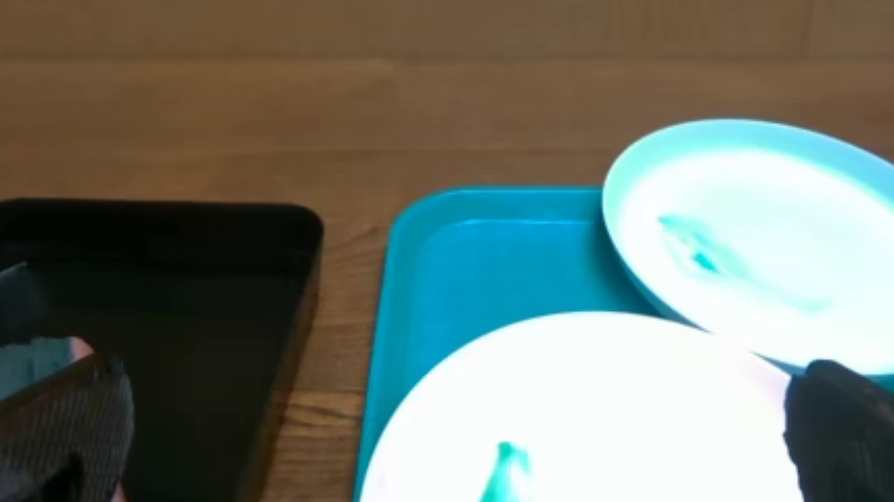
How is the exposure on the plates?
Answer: The plates are overexposed, with large areas washed out to white.
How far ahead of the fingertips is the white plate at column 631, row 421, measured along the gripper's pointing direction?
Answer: 13 centimetres
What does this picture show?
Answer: Two pale plates with blue-green markings rest on a teal tray beside a black tray on a brown wooden surface, with dark gripper parts at the lower edges.
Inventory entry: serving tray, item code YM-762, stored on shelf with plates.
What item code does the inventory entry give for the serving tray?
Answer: The item code given is YM-762.
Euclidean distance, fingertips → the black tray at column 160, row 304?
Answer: 29 centimetres
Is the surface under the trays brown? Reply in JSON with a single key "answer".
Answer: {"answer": "yes"}
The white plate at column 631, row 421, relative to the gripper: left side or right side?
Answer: right
